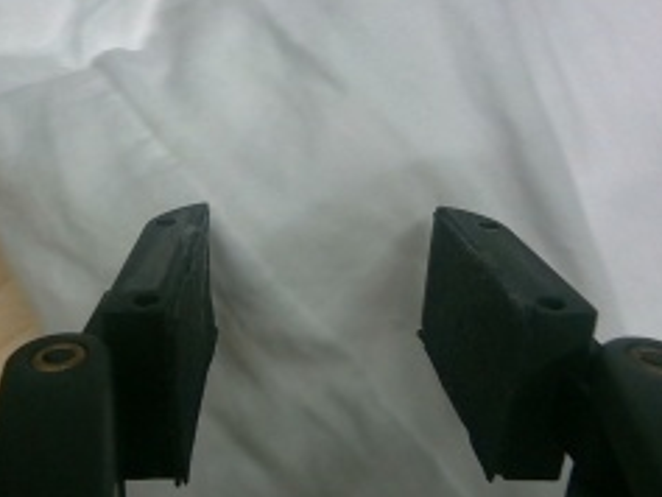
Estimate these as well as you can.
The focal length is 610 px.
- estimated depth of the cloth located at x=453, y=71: 17 cm
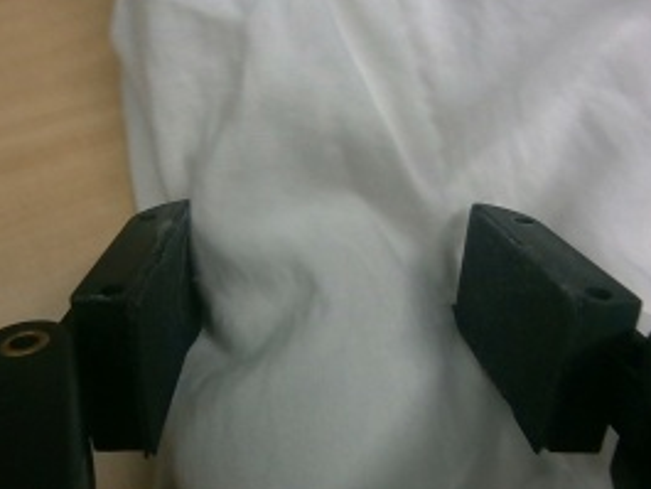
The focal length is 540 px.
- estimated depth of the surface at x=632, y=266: 10 cm
